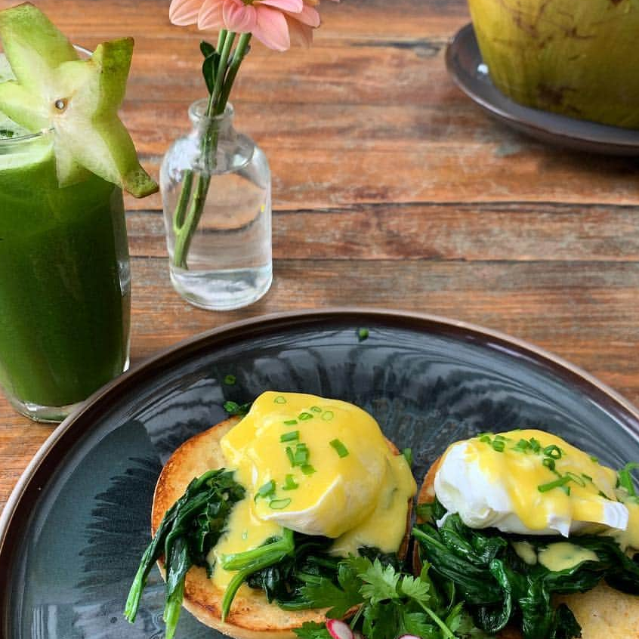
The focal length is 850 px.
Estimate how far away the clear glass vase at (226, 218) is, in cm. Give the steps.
Edges: (204, 99), (208, 310)
Physical size ≈ 10.8 cm
Size in pixels = √((208 - 204)² + (310 - 99)²) = 211 px
Distance from the camera = focal length · physical size / size in pixels = 850 · 10.8 / 211 = 43.5 cm
